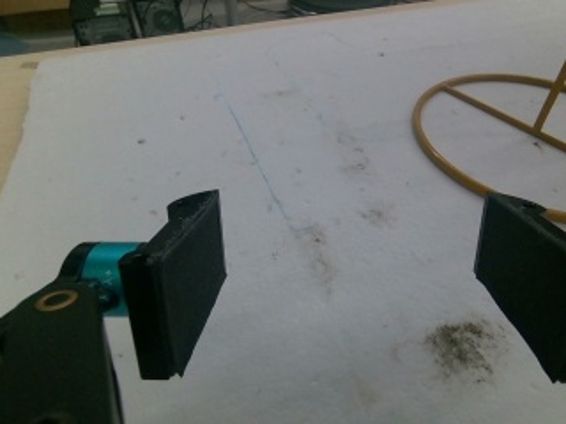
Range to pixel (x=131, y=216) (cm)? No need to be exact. Around 20 cm
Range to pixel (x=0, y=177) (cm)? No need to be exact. Around 25 cm
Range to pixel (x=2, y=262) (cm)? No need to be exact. Around 19 cm
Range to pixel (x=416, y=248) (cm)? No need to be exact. Around 18 cm
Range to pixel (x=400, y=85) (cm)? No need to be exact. Around 29 cm
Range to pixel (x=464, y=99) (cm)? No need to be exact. Around 27 cm
